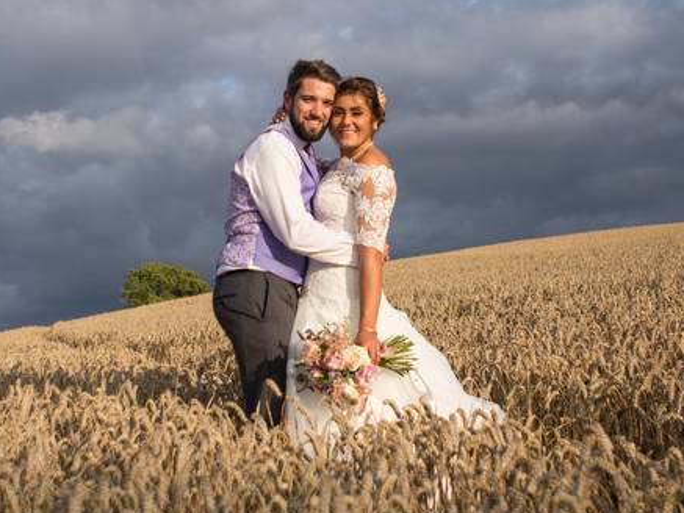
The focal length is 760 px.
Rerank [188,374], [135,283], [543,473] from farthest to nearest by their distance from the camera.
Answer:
[135,283], [188,374], [543,473]

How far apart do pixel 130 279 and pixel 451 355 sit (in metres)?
58.7

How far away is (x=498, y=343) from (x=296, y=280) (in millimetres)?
3088

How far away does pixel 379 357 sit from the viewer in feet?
17.2

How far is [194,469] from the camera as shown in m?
4.00

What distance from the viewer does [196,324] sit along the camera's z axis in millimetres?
18045

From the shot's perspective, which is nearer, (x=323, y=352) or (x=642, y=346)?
(x=323, y=352)

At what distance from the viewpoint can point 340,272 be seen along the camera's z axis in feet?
17.7

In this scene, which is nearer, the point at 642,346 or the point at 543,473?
the point at 543,473

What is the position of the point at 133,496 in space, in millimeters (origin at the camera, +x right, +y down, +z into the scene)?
(-853, 973, 3236)

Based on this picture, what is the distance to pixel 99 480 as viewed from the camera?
3.76 meters

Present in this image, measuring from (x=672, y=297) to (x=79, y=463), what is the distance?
30.0 feet

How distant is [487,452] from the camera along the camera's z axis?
3.75 meters

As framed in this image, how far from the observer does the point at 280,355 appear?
562 centimetres

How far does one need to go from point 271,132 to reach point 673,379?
10.3 feet

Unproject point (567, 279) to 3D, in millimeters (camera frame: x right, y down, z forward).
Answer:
(4678, 443, 15980)

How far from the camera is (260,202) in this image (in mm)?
5279

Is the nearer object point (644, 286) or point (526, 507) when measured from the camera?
point (526, 507)

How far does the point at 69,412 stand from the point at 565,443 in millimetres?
3977

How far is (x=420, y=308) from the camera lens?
13516mm

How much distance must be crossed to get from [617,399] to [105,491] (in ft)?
12.2

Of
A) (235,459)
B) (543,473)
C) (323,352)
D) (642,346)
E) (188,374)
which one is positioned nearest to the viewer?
(543,473)

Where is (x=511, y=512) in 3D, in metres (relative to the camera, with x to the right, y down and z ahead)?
(0.65, 0.98, 3.09)
